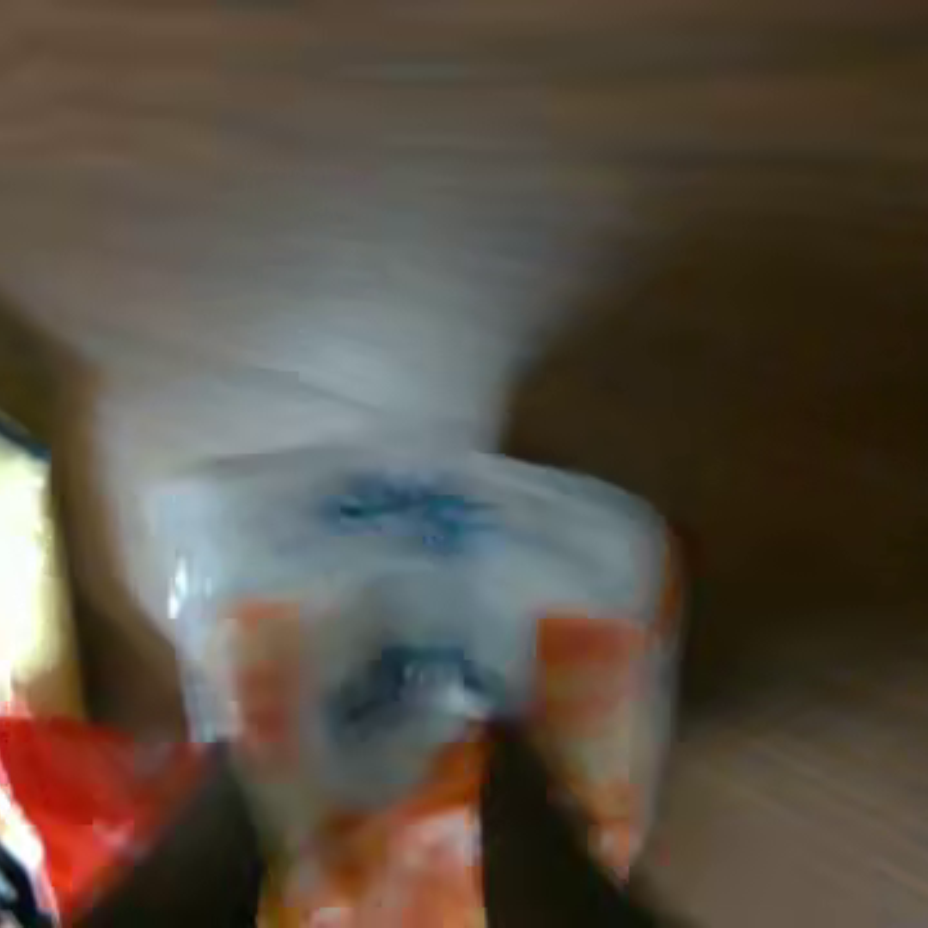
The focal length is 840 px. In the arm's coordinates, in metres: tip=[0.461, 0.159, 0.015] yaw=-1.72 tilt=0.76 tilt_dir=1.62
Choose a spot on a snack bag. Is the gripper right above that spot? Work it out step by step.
Snack bag: pixel (418, 594)
Spot straight below the gripper: (504, 650)
Error right in the picture ≈ 0.002 m
Error up in the picture ≈ 0.025 m
Picture right, in the arm's axes = (cos(yaw), sin(yaw)) = (cos(-1.72), sin(-1.72)) = (-0.149, -0.989)
Picture up, in the arm's axes = (-sin(yaw), cos(yaw)) = (0.989, -0.149)
Move = error right × picture right + error up × picture up = 0.002 × (-0.149, -0.989) + 0.025 × (0.989, -0.149) = (0.024, -0.006) m
New position = tip + move = (0.461, 0.159) + (0.024, -0.006) = (0.485, 0.153) m
Length of the move = √(0.024² + (-0.006)²) = 0.025 m
Lined up (within 0.02 m)? 0.025 ≥ 0.02, so no
